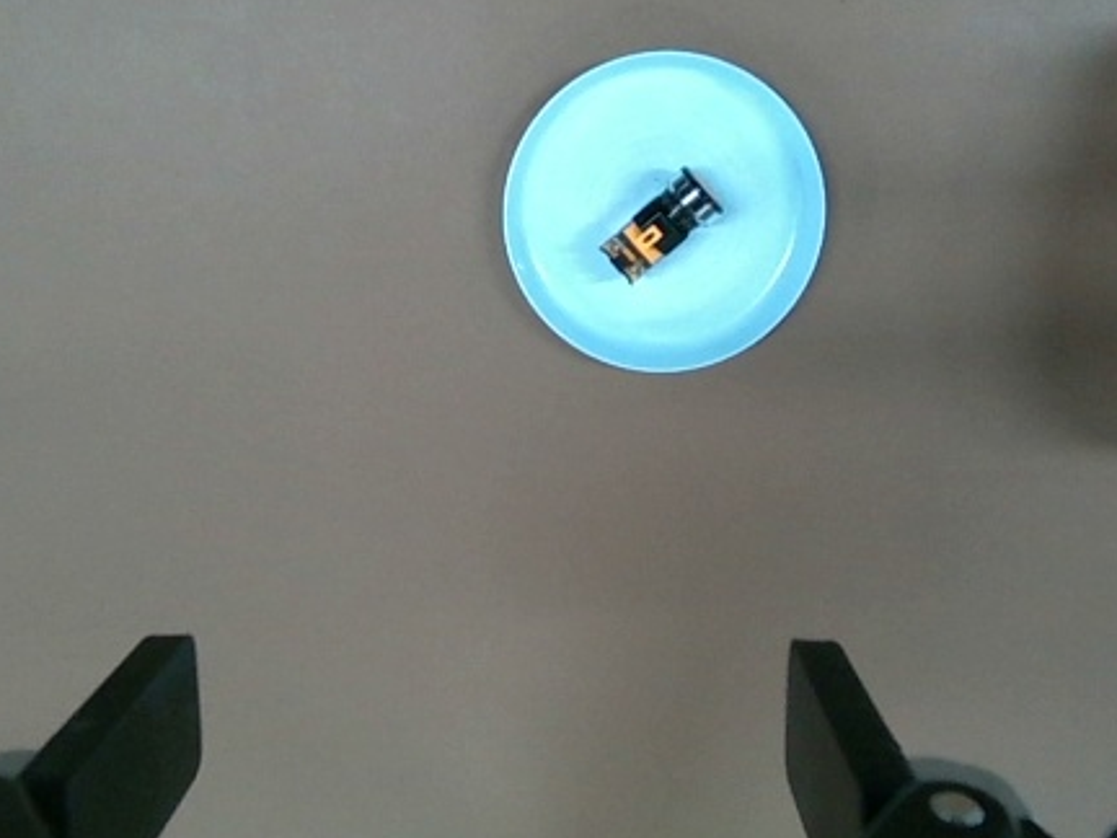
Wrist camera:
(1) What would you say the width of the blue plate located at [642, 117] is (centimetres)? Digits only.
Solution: 18.6
